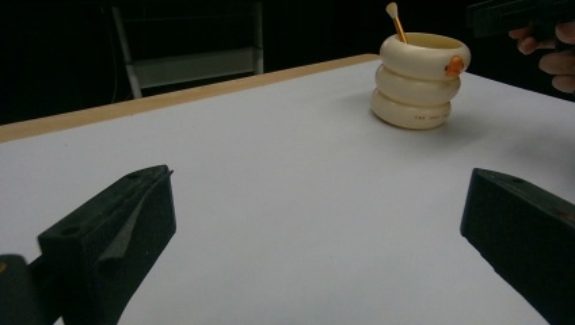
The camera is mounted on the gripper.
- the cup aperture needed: 0.096 m
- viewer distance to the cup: 0.318 m
